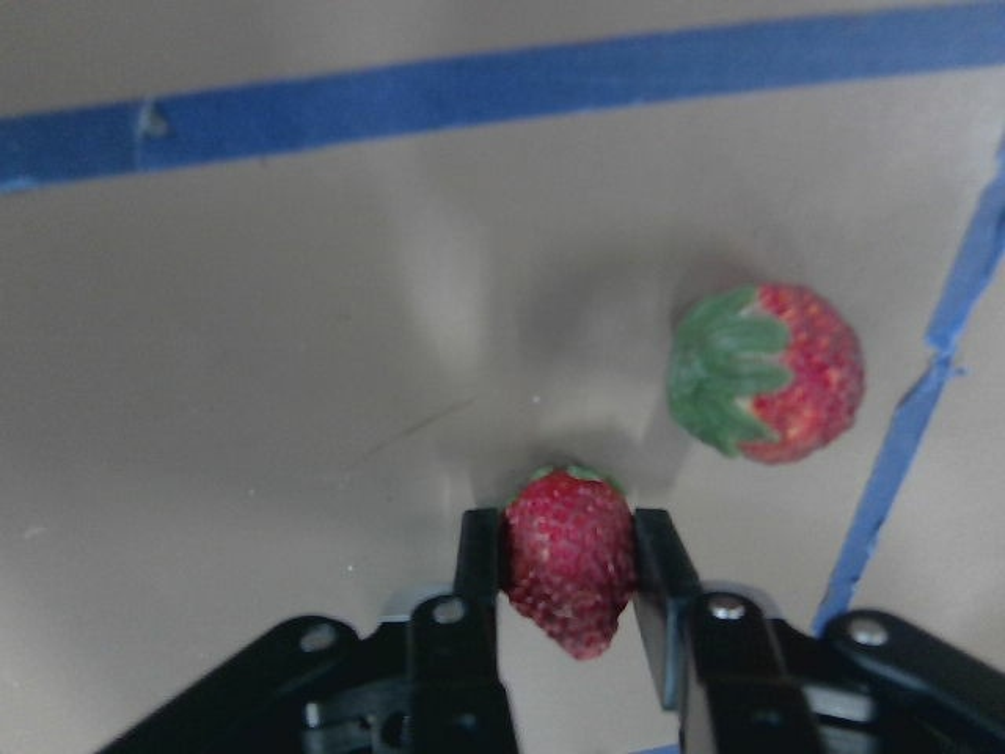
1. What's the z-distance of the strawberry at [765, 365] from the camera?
I'd say 12 cm.
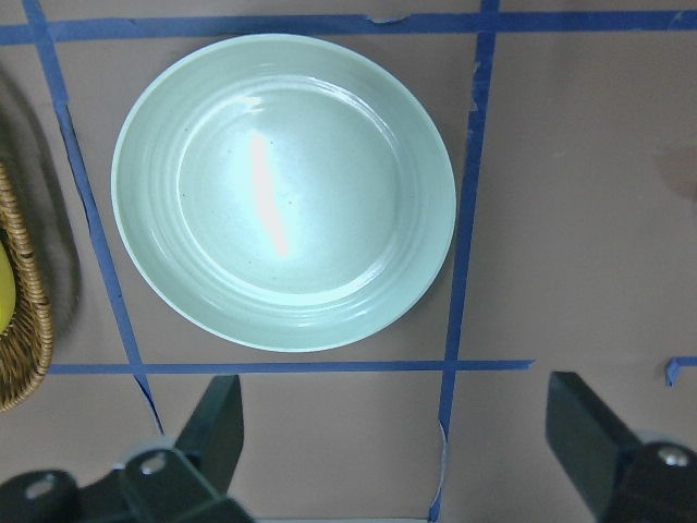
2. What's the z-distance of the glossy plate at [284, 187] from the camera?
I'd say 30 cm.
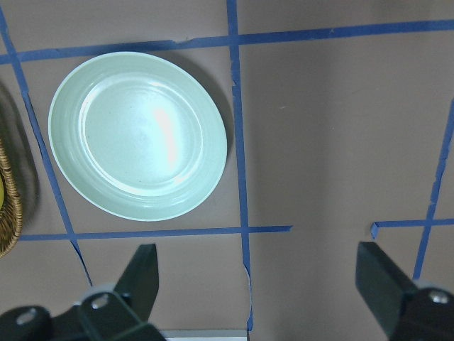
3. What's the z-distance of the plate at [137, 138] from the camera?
I'd say 38 cm.
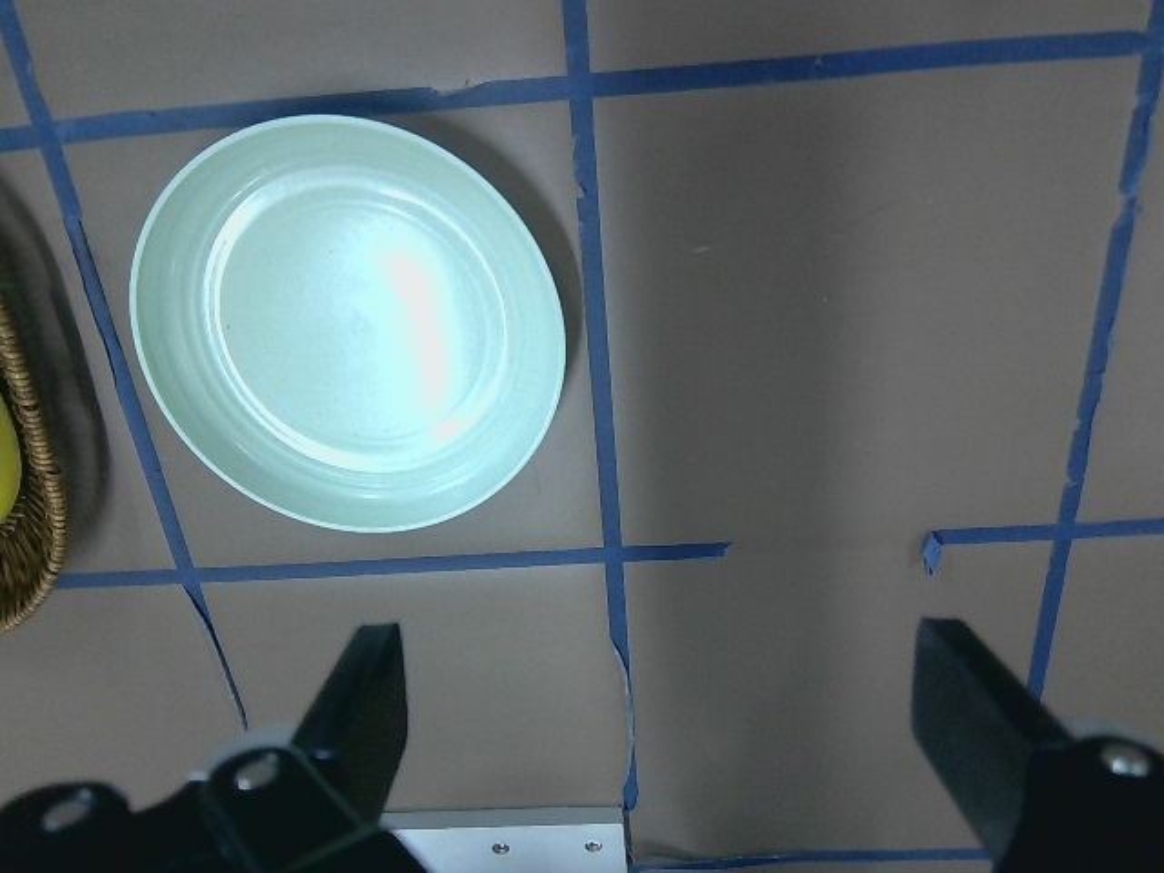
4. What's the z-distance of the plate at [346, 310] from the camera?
I'd say 40 cm.
